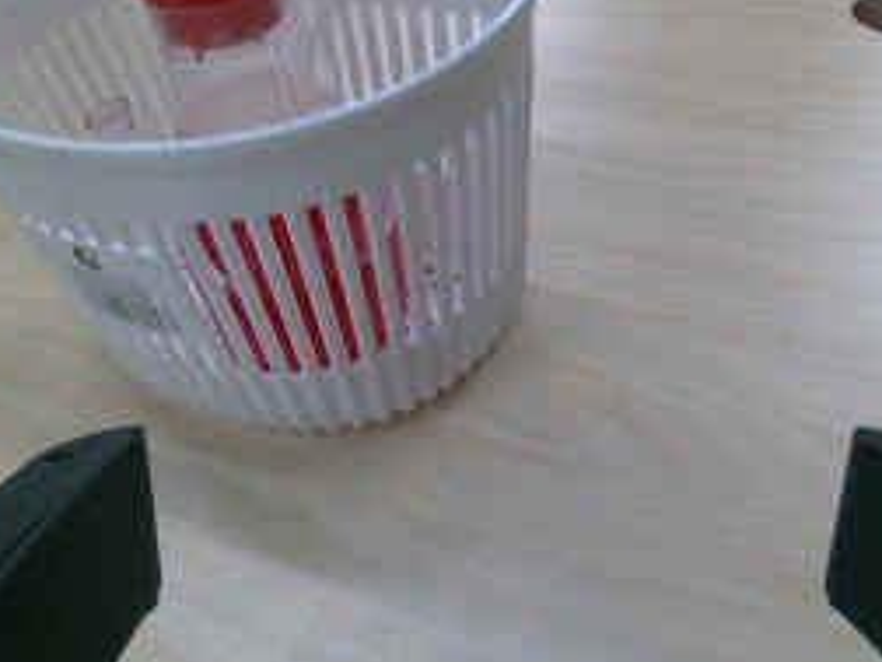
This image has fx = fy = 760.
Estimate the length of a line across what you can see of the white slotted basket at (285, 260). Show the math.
Actual size ≈ 13.0 cm
Opposite edges: (5, 210), (526, 210)
Apparent size = 526 - 5 = 521 px
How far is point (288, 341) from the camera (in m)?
0.191
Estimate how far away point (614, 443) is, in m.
0.212
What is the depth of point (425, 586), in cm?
19.1
